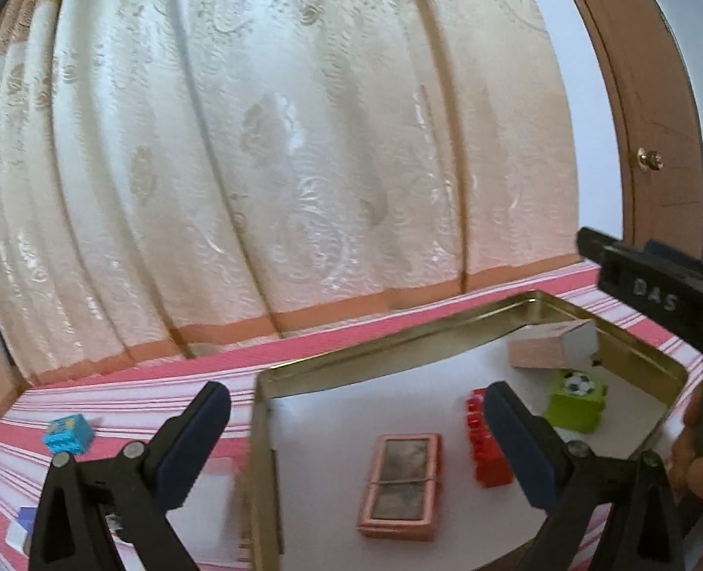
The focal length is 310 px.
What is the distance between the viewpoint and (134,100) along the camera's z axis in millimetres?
268

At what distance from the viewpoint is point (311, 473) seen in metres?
0.182

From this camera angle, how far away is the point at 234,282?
36.5 cm

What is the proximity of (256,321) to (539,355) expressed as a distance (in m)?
0.332

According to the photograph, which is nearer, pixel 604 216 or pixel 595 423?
pixel 595 423

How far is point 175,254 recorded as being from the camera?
0.353 m

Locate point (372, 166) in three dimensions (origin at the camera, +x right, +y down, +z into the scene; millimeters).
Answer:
(25, -148, 360)

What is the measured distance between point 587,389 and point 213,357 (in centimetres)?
42.0

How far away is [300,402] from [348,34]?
430 millimetres

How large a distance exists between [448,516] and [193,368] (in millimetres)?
356

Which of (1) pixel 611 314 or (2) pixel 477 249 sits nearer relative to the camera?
(1) pixel 611 314

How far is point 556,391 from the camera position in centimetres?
16.2

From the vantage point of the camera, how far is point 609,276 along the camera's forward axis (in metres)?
0.093

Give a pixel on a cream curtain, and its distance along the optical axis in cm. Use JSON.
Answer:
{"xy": [264, 156], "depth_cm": 32.7}

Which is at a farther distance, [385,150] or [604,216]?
[604,216]

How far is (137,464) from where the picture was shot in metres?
0.054

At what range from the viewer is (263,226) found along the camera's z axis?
0.360 meters

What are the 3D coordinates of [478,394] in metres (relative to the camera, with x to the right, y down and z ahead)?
(0.087, 0.074, 0.185)
